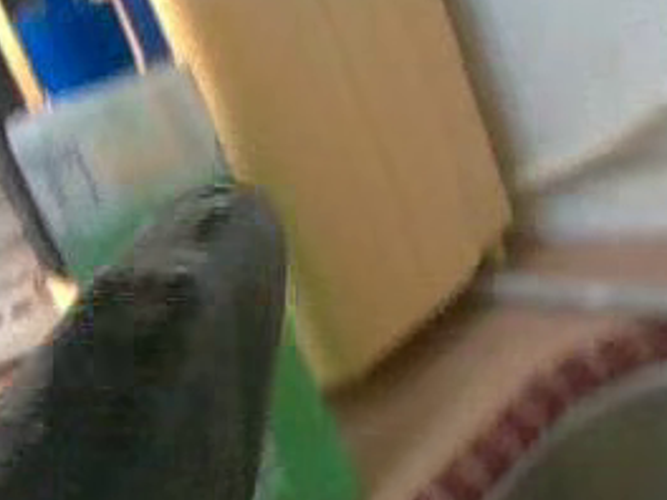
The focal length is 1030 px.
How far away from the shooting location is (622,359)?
0.410 metres

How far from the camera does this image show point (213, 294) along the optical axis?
78 mm

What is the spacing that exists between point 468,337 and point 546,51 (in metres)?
0.144

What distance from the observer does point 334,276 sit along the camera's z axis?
422 mm

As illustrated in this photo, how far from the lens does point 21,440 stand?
0.066 metres

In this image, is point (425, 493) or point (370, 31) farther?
point (370, 31)

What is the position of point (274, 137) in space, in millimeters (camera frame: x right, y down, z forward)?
(-22, -44, 402)

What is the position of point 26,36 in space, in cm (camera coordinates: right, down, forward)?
(-9.3, -6.6, 32.3)

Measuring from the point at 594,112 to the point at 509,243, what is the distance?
0.086 meters

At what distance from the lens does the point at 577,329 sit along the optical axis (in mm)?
431

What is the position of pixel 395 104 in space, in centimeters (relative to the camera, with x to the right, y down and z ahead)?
(2.8, -6.6, 45.4)

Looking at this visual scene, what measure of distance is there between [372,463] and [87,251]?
0.139 m

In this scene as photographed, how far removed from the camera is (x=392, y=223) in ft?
1.480

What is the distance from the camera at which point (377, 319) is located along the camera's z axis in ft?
1.447

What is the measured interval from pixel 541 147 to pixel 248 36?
182mm

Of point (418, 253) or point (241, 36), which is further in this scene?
point (418, 253)

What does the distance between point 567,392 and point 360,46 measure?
0.557 feet

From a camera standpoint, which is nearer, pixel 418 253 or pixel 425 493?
pixel 425 493

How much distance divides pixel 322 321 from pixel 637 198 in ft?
0.572

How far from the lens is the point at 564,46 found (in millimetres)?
475

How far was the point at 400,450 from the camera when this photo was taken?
15.55 inches
